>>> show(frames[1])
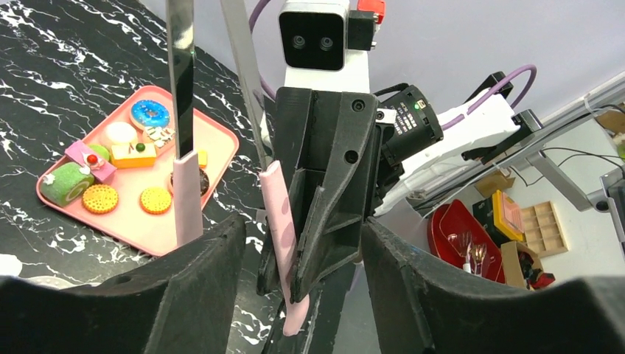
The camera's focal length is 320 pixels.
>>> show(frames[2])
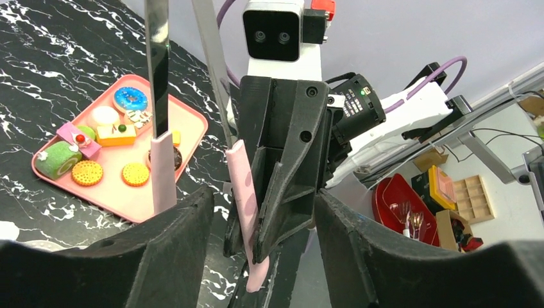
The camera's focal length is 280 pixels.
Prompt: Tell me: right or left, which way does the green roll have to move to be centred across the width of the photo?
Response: right

